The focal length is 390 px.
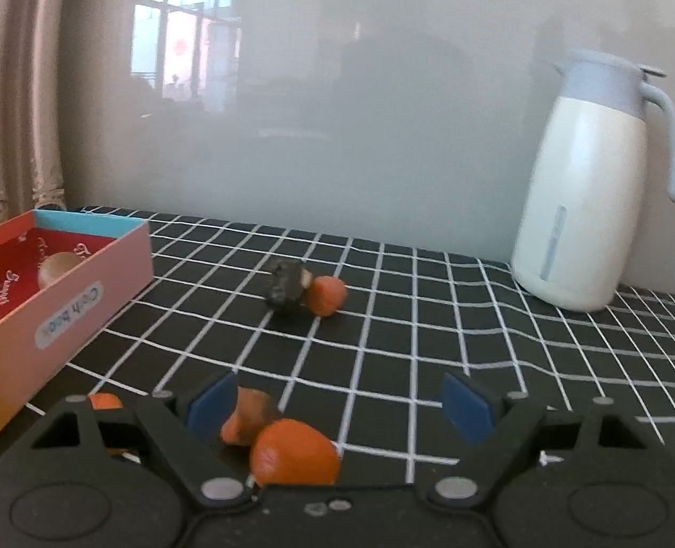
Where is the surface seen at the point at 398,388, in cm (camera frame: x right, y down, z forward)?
(3.9, 7.4, 24.7)

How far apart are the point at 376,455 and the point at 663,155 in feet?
1.694

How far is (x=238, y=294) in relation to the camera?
1.110ft

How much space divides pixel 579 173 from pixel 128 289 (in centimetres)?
41.7

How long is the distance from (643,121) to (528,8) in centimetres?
19.8

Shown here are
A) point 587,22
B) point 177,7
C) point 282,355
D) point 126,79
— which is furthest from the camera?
point 126,79

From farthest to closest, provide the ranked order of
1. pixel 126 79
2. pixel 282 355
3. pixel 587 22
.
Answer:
1. pixel 126 79
2. pixel 587 22
3. pixel 282 355

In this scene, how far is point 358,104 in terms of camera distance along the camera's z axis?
448 mm

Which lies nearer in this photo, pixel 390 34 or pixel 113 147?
pixel 390 34

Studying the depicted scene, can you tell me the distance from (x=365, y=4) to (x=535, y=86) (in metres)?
0.225

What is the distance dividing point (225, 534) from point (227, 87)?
1.723 feet

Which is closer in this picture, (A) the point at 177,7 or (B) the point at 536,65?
(B) the point at 536,65

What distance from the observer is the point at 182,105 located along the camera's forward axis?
19.21 inches

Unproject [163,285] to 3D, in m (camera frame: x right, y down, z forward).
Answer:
(-0.158, 0.010, 0.337)

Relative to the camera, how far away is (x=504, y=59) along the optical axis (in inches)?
15.38

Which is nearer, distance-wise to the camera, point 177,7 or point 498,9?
point 498,9

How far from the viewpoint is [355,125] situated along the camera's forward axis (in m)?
0.458

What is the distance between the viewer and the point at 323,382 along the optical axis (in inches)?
9.77

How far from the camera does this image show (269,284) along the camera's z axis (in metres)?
0.307

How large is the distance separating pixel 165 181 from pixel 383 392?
1.497 ft

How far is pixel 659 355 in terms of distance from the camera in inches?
11.42

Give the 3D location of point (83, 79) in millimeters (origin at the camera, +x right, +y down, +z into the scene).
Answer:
(-416, -322, 496)

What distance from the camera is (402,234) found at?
19.47 inches
